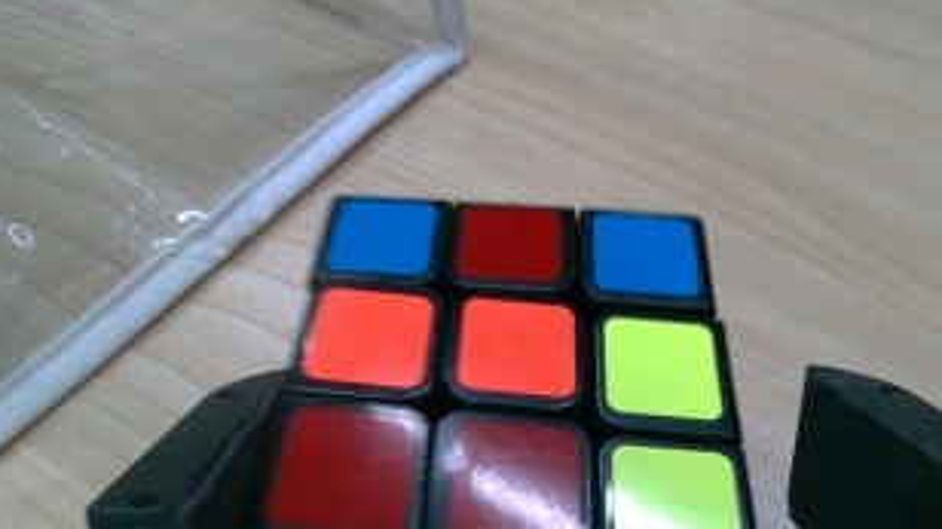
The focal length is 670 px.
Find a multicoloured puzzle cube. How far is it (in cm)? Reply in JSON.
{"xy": [509, 524], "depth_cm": 6.5}
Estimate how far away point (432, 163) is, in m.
0.191
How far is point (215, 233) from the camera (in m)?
0.164
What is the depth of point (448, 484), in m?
0.067
